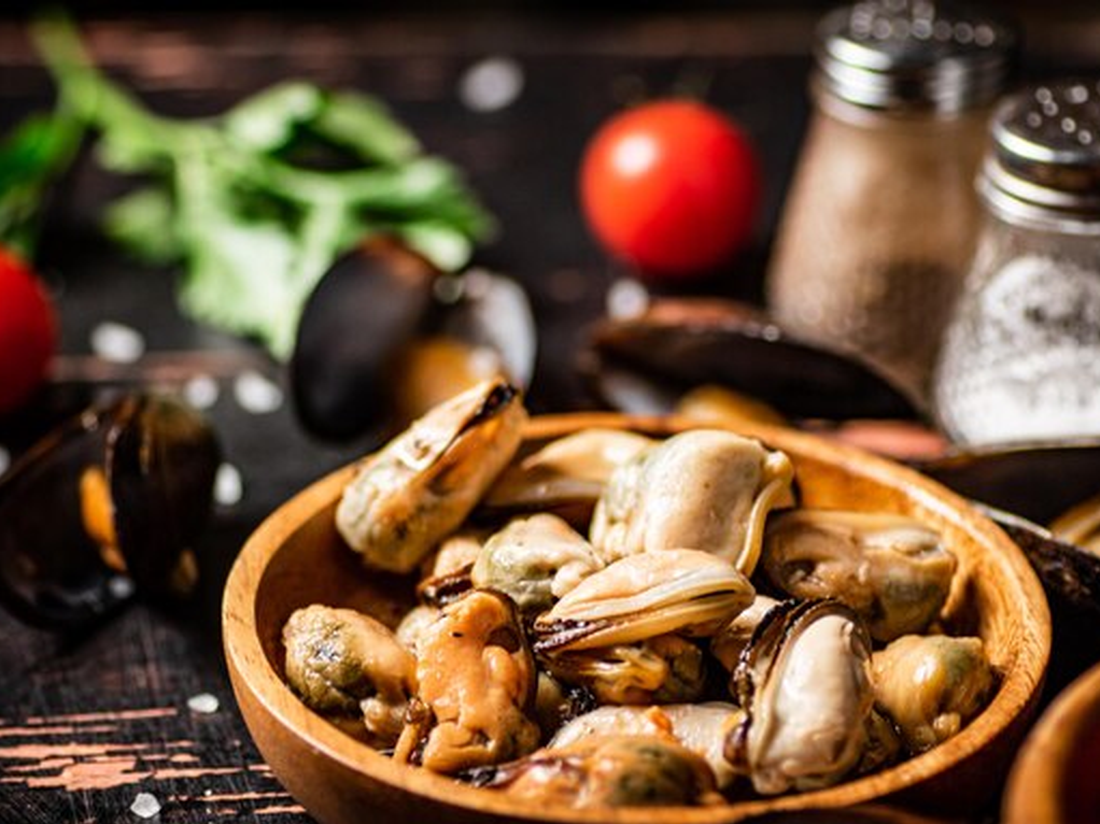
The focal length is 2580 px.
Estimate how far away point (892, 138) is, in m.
0.54
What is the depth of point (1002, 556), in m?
0.43
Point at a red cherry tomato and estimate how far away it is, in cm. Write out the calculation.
Location: (670, 188)
Opposite edges: (586, 151), (752, 222)
Span in the image = √((752 - 586)² + (222 - 151)²) = 181 px
Physical span ≈ 4.3 cm
Depth = focal length × physical span / span in the image = 2580 × 4.3 / 181 = 61.3 cm
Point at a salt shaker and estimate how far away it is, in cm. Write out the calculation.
Location: (1086, 278)
Opposite edges: (1077, 433), (1098, 80)
Span in the image = √((1098 - 1077)² + (433 - 80)²) = 354 px
Physical span ≈ 6.9 cm
Depth = focal length × physical span / span in the image = 2580 × 6.9 / 354 = 50.3 cm
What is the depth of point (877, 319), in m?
0.55
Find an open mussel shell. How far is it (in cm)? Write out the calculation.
Location: (728, 364)
Opposite edges: (590, 343), (913, 403)
Span in the image = √((913 - 590)² + (403 - 343)²) = 329 px
Physical span ≈ 6.6 cm
Depth = focal length × physical span / span in the image = 2580 × 6.6 / 329 = 51.8 cm
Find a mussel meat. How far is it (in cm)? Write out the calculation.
Location: (608, 775)
Opposite edges: (470, 777), (711, 773)
Span in the image = √((711 - 470)² + (777 - 773)²) = 241 px
Physical span ≈ 3.6 cm
Depth = focal length × physical span / span in the image = 2580 × 3.6 / 241 = 38.5 cm
